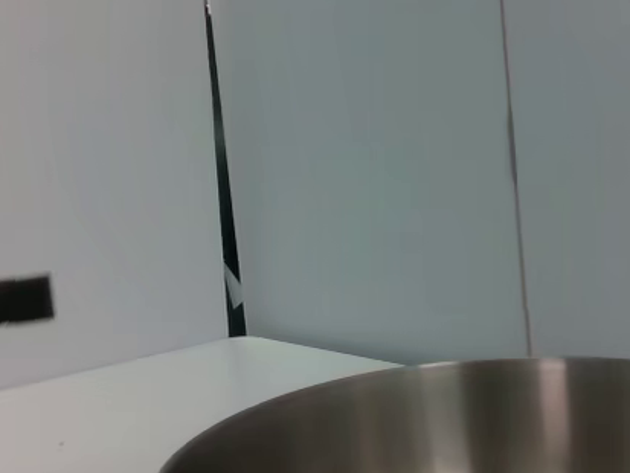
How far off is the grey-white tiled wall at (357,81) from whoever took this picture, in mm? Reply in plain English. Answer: 800 mm or so.
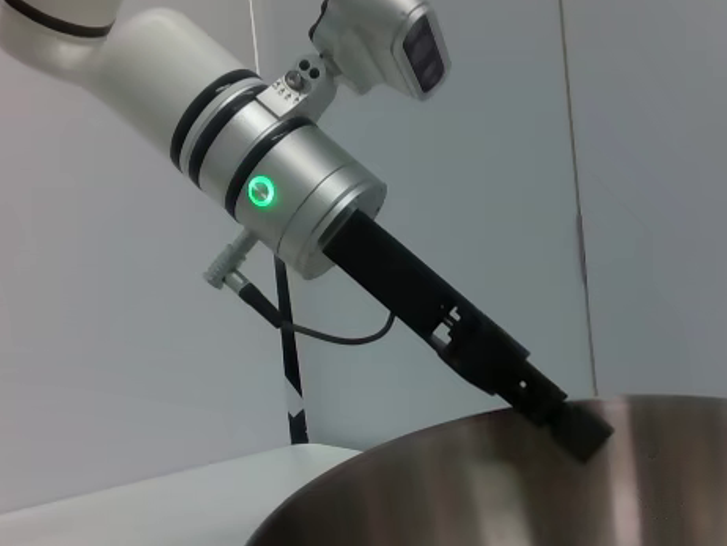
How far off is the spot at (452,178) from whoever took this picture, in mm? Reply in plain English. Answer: 779 mm or so.
